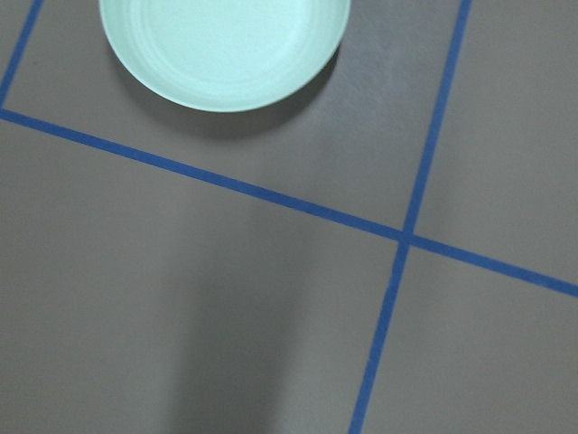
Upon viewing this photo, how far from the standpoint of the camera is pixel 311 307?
0.36 meters

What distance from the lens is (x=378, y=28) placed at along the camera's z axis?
39.0 cm

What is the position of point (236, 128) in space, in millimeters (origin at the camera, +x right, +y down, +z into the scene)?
(-49, -80, 383)

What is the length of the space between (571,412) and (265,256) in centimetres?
29.2

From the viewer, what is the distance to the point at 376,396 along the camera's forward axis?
35.6 cm

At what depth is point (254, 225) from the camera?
374 mm

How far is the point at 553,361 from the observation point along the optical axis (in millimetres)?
355

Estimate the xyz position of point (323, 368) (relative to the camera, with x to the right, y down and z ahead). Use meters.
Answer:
(0.030, 0.132, 0.359)

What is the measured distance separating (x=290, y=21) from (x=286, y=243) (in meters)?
0.20

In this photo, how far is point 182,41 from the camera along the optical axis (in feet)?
1.27

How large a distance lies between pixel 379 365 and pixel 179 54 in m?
0.33

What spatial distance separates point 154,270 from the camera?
14.65 inches

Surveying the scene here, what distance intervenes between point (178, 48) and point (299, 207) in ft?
0.61

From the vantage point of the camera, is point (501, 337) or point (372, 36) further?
point (372, 36)

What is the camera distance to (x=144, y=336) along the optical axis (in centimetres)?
36.6

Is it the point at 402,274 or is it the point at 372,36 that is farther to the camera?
the point at 372,36

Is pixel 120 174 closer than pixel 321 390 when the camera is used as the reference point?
No

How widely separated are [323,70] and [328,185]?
109 millimetres

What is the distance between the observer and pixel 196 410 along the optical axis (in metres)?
0.36

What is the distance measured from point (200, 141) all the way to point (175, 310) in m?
0.15

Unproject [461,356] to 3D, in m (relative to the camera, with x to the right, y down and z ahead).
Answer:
(0.148, 0.121, 0.357)
